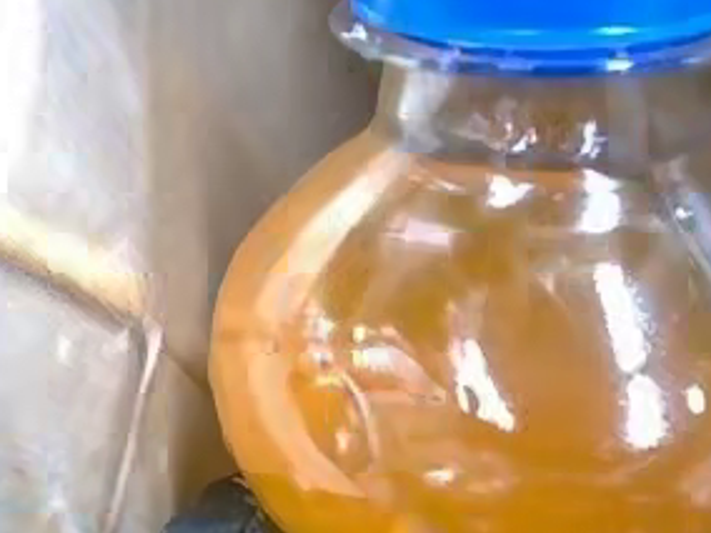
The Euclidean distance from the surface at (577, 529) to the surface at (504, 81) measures 3.3 cm.
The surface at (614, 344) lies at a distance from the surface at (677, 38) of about 2.1 cm.
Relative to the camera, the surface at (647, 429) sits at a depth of 6.9 cm.
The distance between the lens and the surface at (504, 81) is 7.2 cm.
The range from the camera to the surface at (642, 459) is 6.9 cm.
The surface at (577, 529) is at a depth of 6.9 cm.
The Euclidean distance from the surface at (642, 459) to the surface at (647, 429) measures 0.2 cm.
